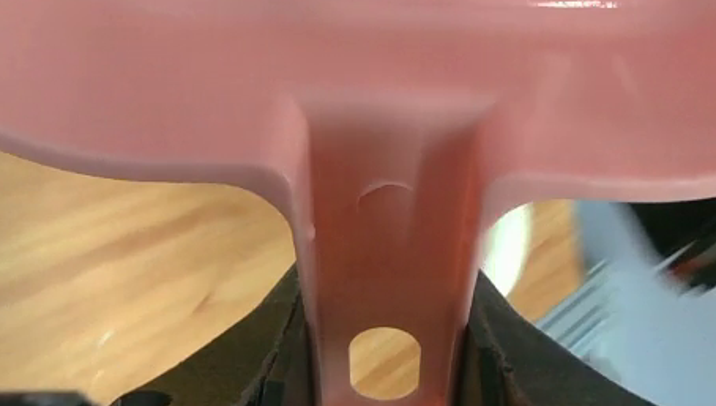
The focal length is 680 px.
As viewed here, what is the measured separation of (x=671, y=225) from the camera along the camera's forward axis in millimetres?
363

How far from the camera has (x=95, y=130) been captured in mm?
93

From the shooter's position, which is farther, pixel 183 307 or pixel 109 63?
pixel 183 307

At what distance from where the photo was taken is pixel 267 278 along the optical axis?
55.4 centimetres

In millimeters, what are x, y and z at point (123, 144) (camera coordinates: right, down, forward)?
(-31, -8, 93)

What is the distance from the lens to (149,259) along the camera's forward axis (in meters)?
0.487

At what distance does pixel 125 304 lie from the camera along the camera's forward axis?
477 mm

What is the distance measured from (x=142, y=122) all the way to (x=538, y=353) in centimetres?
6.3

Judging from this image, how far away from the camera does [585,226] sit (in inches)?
36.71

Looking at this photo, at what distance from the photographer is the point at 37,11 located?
9.6cm

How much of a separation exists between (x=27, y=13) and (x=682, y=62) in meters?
0.090

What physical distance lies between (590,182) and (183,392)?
5.4 centimetres

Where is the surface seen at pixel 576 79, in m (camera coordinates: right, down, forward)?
(0.030, -0.017, 0.092)

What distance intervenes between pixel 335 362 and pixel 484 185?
1.68 inches

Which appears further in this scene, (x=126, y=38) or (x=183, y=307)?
(x=183, y=307)

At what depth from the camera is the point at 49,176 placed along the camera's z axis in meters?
0.438

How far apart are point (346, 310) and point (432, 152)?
0.096ft

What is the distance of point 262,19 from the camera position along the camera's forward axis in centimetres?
10.0

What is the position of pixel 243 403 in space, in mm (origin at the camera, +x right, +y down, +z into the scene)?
(-12, 21, 74)

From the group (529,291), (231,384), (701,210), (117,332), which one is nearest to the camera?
(231,384)

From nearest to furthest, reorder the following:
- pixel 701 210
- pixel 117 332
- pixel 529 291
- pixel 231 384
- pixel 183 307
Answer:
pixel 231 384, pixel 701 210, pixel 117 332, pixel 183 307, pixel 529 291

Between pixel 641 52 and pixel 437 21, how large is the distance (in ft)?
0.095

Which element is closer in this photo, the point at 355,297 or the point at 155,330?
the point at 355,297
